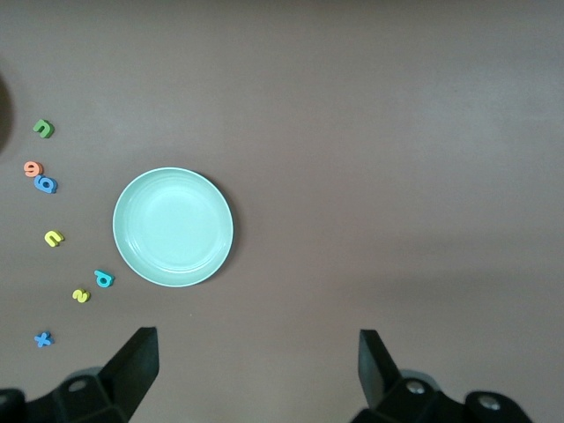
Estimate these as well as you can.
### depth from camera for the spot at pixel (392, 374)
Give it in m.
0.114 m

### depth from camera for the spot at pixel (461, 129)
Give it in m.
0.545 m

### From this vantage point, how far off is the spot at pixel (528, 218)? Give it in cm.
56.2 cm

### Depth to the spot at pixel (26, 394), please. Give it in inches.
24.8 in

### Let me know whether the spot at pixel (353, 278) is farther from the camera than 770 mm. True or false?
false

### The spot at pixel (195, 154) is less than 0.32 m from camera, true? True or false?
false

